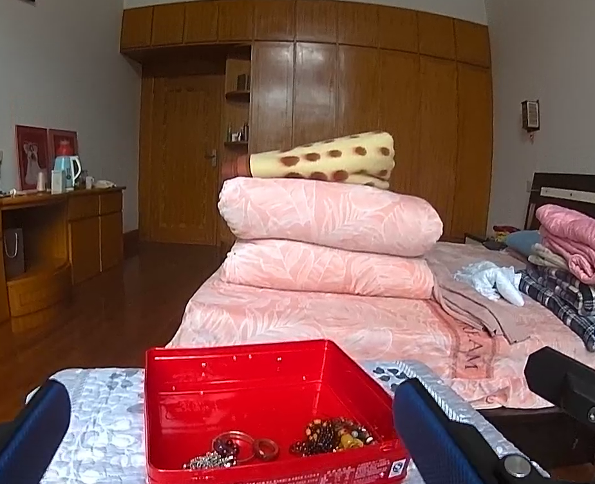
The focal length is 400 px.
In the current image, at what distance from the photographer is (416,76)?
3.372 m

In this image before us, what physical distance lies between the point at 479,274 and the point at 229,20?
3286 mm

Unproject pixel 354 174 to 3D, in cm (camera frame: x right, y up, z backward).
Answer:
(17.2, 19.9, -116.2)

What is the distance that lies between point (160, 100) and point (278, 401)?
4.184m

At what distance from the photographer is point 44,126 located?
2350 millimetres

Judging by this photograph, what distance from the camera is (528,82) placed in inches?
105.83

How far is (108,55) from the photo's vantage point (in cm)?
316.6

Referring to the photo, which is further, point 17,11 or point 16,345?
point 17,11

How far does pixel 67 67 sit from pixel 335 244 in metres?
2.756

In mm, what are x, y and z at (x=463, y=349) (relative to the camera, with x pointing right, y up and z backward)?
(430, -260, -921)

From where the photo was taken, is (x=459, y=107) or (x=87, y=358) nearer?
(x=87, y=358)

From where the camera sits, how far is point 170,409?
1.413 ft

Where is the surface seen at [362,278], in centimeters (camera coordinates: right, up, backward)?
(18.7, -10.2, -111.9)

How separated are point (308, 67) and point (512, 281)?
2769 millimetres

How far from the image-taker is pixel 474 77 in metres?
3.343

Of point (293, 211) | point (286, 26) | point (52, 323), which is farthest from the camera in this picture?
point (286, 26)

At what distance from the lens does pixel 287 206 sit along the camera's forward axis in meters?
1.091

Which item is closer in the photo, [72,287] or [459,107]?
[72,287]

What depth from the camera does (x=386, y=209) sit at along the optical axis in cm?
110.5

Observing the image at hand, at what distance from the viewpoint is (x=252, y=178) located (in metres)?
1.148

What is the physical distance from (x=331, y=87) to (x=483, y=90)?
1507mm

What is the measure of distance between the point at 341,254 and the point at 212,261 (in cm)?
242.2

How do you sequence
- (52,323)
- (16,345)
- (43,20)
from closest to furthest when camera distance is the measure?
(16,345) → (52,323) → (43,20)
